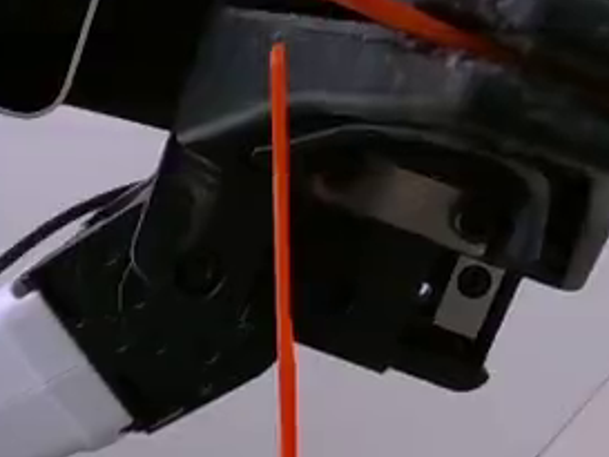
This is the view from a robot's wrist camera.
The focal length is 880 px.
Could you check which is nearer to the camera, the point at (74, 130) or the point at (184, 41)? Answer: the point at (184, 41)
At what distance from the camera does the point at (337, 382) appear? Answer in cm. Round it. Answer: roughly 84cm
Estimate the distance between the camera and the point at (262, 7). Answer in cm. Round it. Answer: roughly 13cm
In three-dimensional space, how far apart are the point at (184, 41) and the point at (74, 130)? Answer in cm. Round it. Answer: roughly 68cm
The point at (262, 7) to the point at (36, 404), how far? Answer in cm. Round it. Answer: roughly 16cm
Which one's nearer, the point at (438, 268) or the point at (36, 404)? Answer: the point at (438, 268)
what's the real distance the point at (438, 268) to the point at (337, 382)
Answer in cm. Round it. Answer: roughly 70cm
